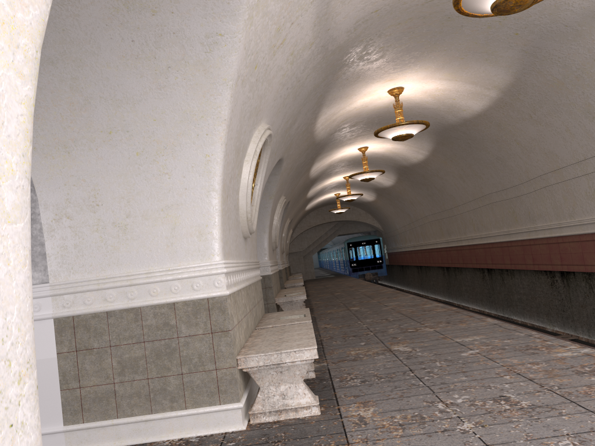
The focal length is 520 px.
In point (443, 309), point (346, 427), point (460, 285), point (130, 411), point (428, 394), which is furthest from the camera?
point (460, 285)

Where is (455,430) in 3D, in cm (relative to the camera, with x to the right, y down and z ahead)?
(97, 127, 316)

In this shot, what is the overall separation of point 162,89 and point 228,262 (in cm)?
136

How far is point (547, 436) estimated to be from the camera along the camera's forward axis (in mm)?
2868

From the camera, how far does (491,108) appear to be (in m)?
9.47

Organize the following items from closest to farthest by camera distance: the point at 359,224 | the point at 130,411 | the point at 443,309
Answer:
the point at 130,411 → the point at 443,309 → the point at 359,224

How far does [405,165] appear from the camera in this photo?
15873 mm

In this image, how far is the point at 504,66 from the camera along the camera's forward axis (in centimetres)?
791

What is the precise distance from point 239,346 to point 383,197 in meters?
18.8

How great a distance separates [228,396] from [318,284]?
19258mm

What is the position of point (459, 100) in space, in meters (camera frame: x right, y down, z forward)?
(3.06, -2.31, 9.70)

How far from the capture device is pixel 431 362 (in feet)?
16.5

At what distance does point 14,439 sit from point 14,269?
32 cm

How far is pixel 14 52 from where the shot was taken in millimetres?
1060

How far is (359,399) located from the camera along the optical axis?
13.5 ft

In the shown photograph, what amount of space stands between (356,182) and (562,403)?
1738 centimetres

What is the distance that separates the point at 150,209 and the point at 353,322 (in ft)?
18.4

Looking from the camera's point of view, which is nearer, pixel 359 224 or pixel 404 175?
pixel 404 175

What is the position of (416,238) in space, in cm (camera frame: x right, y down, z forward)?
(499, 65, 2163)

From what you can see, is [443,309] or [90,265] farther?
[443,309]

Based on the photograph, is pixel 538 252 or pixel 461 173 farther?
pixel 461 173

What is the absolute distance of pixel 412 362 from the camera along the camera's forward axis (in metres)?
5.17

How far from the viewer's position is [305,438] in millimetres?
3358
